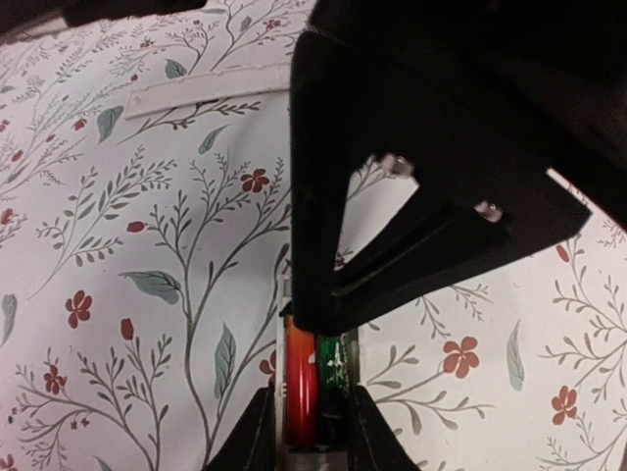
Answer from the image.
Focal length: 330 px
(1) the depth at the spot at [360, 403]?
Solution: The depth is 8.0 centimetres.
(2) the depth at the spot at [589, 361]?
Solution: The depth is 11.8 centimetres.
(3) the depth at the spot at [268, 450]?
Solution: The depth is 8.0 centimetres.
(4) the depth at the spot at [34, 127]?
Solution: The depth is 18.2 centimetres.
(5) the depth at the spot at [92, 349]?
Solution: The depth is 11.7 centimetres.
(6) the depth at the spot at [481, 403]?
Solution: The depth is 11.2 centimetres.
